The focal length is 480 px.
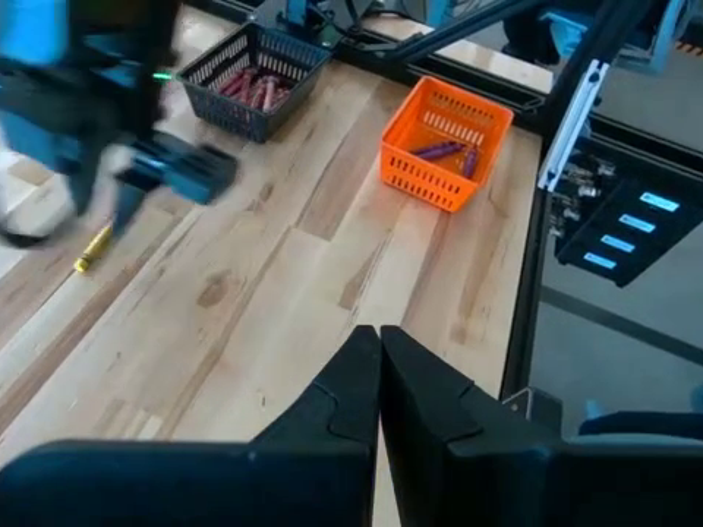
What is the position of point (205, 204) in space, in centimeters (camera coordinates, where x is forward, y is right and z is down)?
(30.9, -9.6, -3.9)

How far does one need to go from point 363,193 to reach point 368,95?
0.180 metres

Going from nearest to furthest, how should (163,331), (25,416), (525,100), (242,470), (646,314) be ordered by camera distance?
1. (242,470)
2. (25,416)
3. (163,331)
4. (525,100)
5. (646,314)

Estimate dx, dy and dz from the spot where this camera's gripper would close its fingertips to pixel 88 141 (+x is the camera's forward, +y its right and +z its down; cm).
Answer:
(15.2, -15.5, -8.9)

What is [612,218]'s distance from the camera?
0.675m

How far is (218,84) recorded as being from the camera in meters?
0.542

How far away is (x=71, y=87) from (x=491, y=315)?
369 mm

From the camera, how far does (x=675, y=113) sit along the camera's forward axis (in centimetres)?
250.8

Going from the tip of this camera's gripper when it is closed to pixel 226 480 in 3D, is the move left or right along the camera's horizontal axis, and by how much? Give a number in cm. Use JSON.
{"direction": "left", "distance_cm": 1.6}

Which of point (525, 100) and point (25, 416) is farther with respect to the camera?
point (525, 100)

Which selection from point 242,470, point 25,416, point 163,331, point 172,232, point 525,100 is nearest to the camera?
point 242,470

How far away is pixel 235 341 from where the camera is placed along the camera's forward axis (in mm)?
376

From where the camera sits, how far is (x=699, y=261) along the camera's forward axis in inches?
75.75

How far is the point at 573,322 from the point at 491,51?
1.140 meters

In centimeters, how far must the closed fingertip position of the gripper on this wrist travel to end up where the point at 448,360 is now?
31.0

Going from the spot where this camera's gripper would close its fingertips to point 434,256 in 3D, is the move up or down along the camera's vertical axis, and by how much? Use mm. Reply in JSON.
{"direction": "up", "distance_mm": 26}

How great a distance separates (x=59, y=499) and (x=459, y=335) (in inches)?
16.00

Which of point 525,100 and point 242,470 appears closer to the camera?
point 242,470

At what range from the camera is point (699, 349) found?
1.647 metres

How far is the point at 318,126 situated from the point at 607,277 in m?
0.504

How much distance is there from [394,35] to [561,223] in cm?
37.4

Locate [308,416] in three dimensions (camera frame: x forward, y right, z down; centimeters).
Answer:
(6.3, -0.6, 2.1)

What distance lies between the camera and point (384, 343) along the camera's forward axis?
9.3 cm

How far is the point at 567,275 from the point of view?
68.12 inches

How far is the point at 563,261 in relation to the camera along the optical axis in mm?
736

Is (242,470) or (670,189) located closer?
(242,470)

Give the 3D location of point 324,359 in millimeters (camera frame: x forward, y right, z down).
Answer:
(382, -22, 77)
